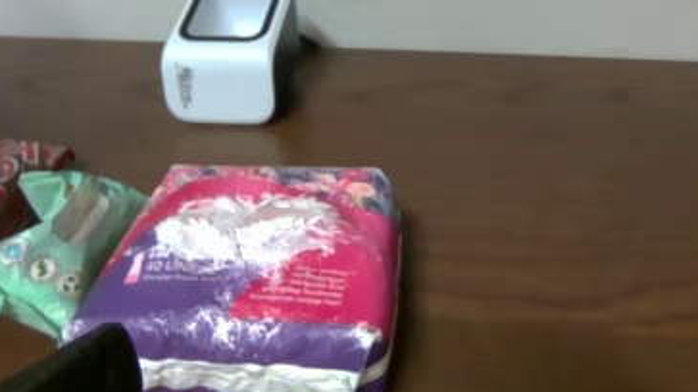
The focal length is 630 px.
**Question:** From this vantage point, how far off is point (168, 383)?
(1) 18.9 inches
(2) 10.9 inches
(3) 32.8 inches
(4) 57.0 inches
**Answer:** 2

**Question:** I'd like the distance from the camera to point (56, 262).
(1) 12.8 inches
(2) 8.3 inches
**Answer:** 1

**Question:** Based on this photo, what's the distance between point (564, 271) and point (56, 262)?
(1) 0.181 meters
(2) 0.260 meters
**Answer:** 2

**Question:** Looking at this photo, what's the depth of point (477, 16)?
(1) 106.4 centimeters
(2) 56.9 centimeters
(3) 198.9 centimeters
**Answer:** 2

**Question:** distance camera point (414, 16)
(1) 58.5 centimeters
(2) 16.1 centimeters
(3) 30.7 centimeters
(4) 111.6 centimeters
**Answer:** 1

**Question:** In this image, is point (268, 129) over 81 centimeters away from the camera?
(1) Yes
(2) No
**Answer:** 2

